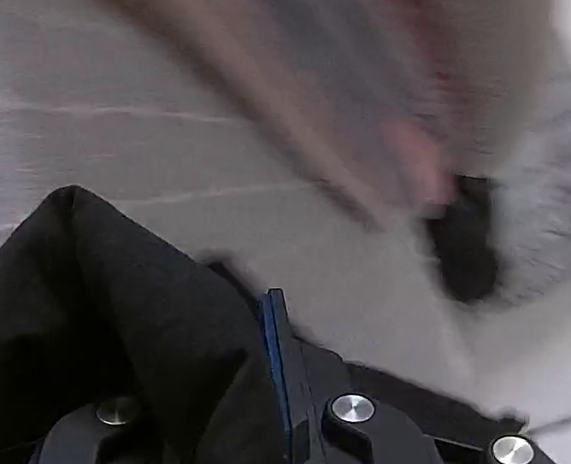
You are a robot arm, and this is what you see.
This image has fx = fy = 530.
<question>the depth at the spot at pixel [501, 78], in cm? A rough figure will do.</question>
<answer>68</answer>
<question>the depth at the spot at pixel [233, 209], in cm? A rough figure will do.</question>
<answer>48</answer>
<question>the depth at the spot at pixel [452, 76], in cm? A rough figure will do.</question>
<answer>67</answer>
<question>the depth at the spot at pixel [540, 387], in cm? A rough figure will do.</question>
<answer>209</answer>
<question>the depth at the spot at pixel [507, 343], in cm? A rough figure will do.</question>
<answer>211</answer>
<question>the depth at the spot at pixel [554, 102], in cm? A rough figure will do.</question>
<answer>174</answer>
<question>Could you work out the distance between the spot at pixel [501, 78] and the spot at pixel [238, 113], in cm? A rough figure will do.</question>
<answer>38</answer>
